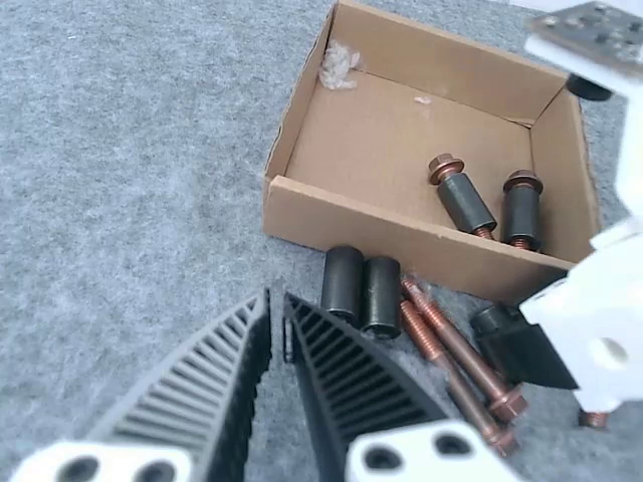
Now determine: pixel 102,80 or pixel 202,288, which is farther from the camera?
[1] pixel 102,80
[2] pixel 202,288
[1] pixel 102,80
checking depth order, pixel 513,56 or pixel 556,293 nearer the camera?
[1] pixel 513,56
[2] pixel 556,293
[2] pixel 556,293
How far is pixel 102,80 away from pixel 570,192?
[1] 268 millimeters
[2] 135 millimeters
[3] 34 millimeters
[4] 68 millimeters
[1] 268 millimeters
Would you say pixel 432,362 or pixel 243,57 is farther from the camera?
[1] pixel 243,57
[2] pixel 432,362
[1] pixel 243,57
